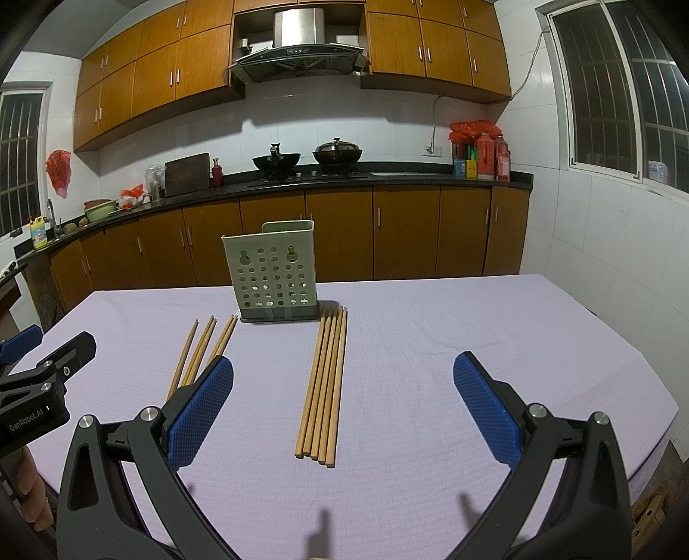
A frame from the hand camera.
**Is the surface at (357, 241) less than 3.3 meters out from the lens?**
Yes

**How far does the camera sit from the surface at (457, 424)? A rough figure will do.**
~0.2 meters

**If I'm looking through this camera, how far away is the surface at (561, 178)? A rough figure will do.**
~1.1 meters

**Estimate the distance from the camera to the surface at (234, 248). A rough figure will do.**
~0.4 meters

